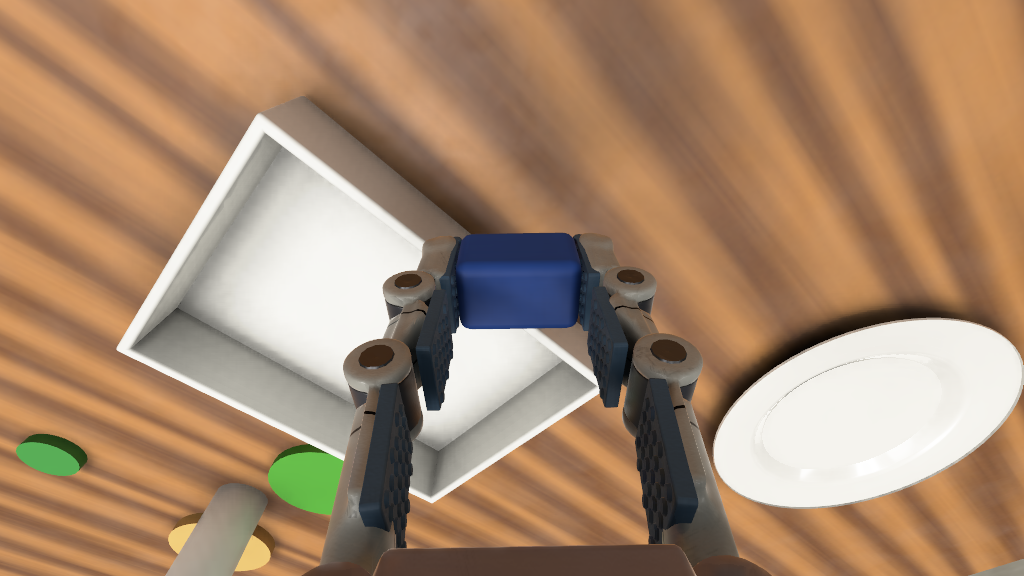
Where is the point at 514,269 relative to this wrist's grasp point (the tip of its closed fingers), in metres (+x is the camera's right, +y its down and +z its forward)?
(-0.001, -0.006, -0.011)

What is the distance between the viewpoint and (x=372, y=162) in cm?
21.0

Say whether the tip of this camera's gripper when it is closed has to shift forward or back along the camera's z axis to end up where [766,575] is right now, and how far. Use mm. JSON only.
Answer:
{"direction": "back", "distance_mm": 83}

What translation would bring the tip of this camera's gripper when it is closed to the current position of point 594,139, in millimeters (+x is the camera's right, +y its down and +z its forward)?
(40, -76, 76)

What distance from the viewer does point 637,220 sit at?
0.241 metres

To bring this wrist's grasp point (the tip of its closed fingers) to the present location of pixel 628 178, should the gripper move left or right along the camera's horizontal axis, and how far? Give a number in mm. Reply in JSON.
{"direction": "right", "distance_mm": 60}

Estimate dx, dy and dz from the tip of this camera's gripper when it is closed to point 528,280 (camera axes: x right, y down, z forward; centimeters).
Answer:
(0.3, -0.3, -1.0)

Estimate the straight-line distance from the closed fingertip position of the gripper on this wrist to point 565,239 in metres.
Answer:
0.023

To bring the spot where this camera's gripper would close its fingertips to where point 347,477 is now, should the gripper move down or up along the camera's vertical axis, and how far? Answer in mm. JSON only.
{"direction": "down", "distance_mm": 34}

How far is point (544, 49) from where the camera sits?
194 mm

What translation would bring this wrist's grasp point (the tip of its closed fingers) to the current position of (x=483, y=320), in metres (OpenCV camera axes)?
(-0.012, 0.010, -0.001)

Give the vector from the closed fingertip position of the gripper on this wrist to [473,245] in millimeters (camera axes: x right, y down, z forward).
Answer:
(-15, -14, 0)

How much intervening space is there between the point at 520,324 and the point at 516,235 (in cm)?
3.1

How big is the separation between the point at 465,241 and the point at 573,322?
45 mm

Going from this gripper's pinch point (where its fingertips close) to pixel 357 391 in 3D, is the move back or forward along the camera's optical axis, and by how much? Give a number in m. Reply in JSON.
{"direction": "back", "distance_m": 0.048}

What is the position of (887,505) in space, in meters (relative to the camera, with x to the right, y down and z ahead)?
(0.356, 0.206, 0.402)

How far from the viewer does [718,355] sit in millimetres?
297

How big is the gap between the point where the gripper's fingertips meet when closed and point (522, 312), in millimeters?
8

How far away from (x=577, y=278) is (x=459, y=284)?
0.120ft

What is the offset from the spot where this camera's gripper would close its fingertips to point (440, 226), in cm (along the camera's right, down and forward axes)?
(-3.9, -3.2, 8.0)
